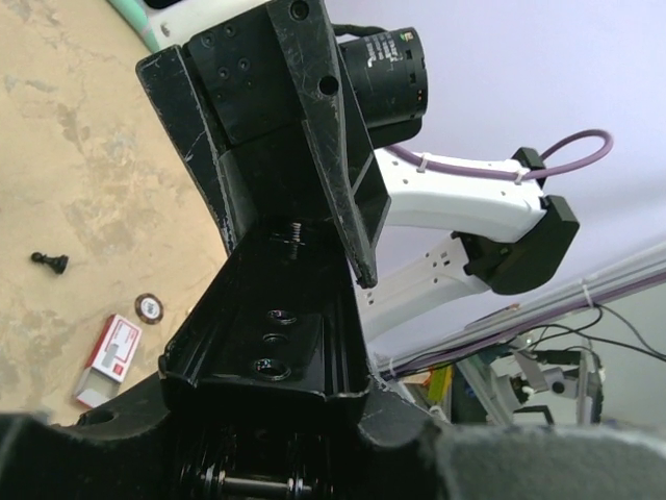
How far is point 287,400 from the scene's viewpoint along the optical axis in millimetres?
76

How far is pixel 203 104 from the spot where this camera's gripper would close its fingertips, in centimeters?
10.4

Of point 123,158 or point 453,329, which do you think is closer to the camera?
point 123,158

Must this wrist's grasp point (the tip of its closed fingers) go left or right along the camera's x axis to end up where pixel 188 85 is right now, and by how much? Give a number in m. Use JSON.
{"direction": "left", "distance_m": 0.041}

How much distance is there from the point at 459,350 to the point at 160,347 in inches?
23.56

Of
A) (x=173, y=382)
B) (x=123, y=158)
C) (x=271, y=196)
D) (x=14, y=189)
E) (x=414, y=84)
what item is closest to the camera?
(x=173, y=382)

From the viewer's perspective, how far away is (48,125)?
52.0 cm

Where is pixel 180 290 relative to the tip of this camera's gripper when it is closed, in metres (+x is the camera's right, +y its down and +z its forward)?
(-0.187, 0.028, 0.441)

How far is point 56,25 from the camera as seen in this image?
0.609 m

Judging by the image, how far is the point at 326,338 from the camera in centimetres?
9.6

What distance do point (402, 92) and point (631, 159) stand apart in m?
0.633

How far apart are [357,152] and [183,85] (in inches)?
3.12

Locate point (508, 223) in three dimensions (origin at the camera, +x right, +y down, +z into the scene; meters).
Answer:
(0.157, -0.024, 0.415)

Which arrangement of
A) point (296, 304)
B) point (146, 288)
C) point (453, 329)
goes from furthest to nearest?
point (453, 329) → point (146, 288) → point (296, 304)

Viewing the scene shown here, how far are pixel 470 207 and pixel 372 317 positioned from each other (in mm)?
216

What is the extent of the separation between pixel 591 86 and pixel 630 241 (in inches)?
10.85

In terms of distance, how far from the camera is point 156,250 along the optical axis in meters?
0.583

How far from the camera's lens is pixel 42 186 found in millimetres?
476

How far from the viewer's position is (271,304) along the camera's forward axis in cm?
10.8

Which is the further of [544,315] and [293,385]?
[544,315]

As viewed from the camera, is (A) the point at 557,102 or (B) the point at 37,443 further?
(A) the point at 557,102

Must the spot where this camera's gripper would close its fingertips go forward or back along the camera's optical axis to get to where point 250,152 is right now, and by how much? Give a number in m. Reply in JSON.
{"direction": "forward", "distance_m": 0.058}

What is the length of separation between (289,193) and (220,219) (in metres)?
0.049

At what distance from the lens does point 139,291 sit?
0.530 m

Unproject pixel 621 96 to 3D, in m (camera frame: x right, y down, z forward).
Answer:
(0.433, -0.231, 0.703)

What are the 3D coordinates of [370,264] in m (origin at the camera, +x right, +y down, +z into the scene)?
(0.014, 0.005, 0.168)

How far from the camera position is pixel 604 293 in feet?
2.612
